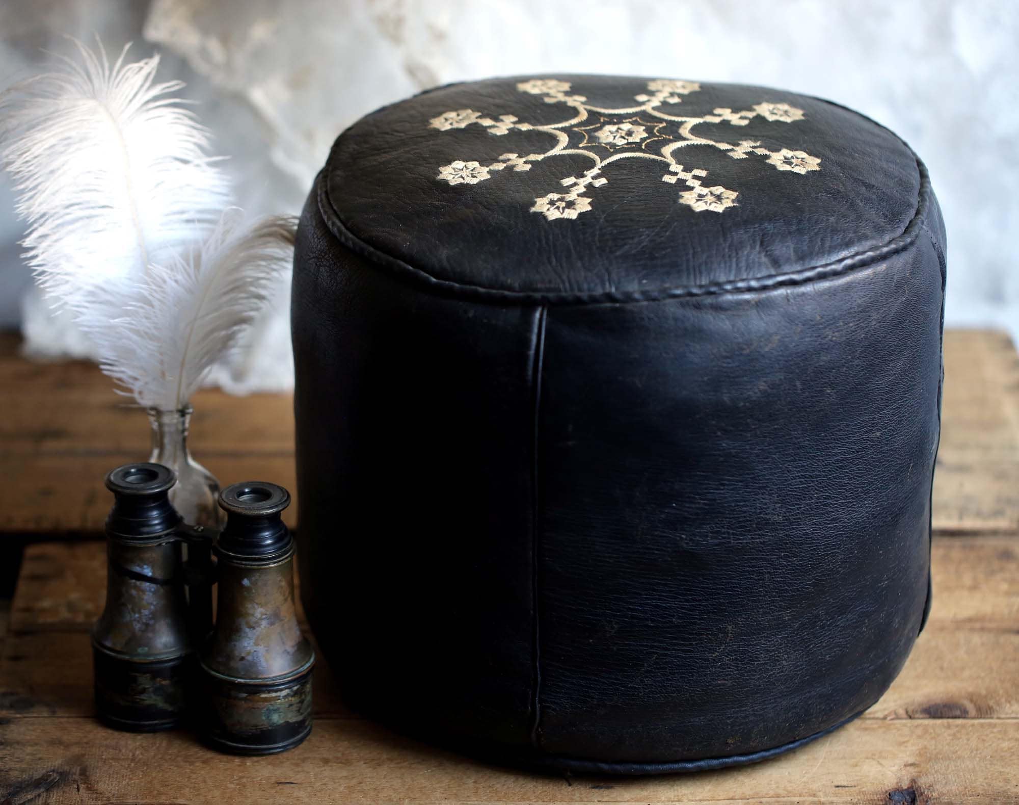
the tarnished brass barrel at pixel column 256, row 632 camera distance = 108.5 centimetres
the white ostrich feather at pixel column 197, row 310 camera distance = 116.3 centimetres
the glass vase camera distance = 119.9 centimetres
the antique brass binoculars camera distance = 111.5 centimetres
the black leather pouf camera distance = 98.6 centimetres
